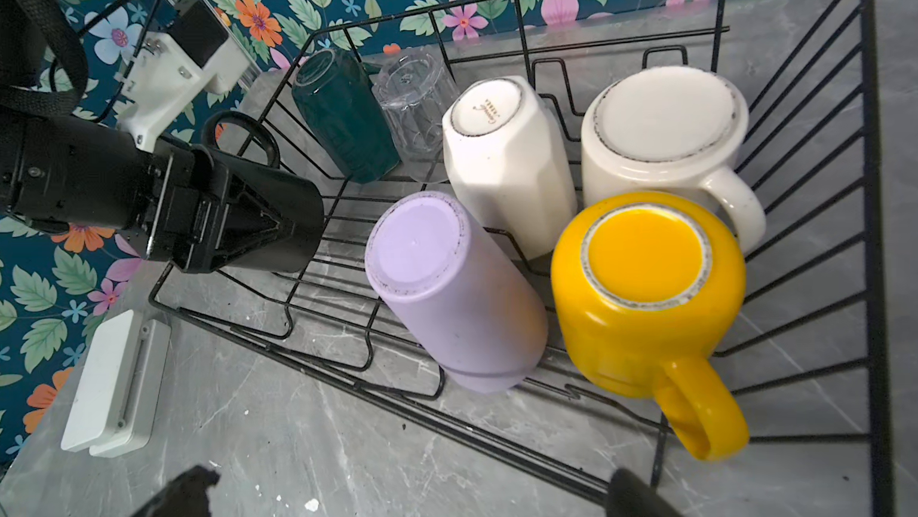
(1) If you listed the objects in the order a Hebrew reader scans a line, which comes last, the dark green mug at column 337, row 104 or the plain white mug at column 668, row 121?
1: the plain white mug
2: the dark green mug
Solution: 2
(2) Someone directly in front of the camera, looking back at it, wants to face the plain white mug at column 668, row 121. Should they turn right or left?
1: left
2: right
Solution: 1
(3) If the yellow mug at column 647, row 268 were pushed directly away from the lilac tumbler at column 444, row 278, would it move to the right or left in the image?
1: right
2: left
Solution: 1
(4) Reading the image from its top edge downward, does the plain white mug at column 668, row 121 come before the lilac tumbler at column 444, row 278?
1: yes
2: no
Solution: 1
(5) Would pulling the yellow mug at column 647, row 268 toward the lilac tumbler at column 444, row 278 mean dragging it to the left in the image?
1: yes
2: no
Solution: 1
